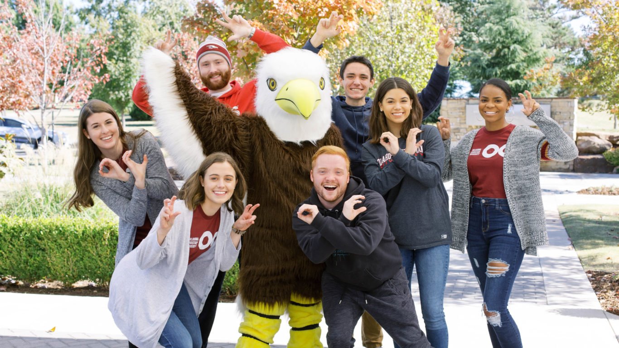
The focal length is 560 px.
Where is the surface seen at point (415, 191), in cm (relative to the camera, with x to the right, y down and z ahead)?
(58, 10, 307)

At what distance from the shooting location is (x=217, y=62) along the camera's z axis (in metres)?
3.58

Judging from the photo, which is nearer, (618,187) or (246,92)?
(246,92)

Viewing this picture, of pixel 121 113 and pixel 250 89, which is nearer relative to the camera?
pixel 250 89

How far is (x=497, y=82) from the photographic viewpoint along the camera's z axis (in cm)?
320

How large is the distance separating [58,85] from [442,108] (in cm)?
1168

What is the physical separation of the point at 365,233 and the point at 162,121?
1.22 metres

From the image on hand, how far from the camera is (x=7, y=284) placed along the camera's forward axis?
592cm

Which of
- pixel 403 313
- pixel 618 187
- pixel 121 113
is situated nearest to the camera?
pixel 403 313

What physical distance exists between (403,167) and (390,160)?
166mm

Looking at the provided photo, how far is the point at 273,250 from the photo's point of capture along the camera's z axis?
2994mm

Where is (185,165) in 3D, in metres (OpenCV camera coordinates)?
(-0.67, -0.05, 3.03)

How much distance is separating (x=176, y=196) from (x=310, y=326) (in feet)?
3.34

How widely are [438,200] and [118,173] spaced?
5.69 feet

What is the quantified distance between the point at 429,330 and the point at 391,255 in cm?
51

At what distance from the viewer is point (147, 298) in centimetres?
276

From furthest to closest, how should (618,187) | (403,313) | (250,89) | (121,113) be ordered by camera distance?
1. (121,113)
2. (618,187)
3. (250,89)
4. (403,313)

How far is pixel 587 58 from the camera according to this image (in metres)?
20.3

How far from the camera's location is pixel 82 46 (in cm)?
2219

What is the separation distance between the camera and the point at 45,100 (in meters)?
14.5

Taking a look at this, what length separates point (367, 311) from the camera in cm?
290

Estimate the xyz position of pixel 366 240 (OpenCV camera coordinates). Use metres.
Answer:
(0.28, 0.32, 2.70)
